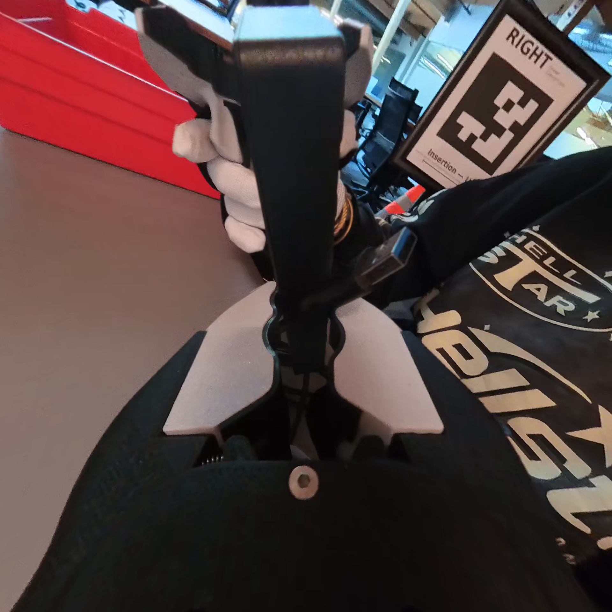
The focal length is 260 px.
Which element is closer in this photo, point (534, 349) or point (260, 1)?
point (260, 1)

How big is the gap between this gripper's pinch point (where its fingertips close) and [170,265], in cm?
17.1

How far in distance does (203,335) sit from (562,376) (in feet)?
1.00

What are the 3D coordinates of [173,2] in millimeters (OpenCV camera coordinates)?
(-629, -1445, 1222)

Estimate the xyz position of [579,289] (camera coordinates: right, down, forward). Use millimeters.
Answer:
(257, -15, 241)

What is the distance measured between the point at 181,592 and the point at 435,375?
0.07 meters

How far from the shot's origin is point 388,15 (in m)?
4.82

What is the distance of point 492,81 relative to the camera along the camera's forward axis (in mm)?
482

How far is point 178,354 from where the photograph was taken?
0.08m

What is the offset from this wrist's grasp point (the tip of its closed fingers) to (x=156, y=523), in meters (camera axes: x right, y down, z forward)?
(-0.025, 0.047, -0.099)

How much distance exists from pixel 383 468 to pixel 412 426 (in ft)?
0.05

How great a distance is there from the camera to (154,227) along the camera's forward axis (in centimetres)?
27.3

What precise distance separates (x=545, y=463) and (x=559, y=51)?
675 mm

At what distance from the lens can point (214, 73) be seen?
127 mm

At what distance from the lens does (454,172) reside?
549 mm

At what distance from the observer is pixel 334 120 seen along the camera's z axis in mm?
58

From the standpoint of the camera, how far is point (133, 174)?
317mm

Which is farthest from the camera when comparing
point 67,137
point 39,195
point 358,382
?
point 67,137

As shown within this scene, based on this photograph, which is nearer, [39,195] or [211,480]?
[211,480]

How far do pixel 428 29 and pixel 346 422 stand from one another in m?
7.46

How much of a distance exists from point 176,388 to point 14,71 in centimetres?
37.8

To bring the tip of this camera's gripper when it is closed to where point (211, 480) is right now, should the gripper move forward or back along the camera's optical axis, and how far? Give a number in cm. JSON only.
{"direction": "back", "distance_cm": 9.4}

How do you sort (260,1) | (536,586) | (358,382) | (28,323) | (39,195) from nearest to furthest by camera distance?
(536,586), (358,382), (260,1), (28,323), (39,195)

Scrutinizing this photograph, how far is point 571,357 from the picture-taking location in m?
0.23

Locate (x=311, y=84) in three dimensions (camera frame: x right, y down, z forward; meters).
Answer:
(0.001, -0.046, 0.053)

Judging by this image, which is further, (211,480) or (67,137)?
(67,137)

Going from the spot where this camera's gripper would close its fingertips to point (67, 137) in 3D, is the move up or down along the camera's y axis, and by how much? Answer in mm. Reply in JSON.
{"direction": "up", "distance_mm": 176}
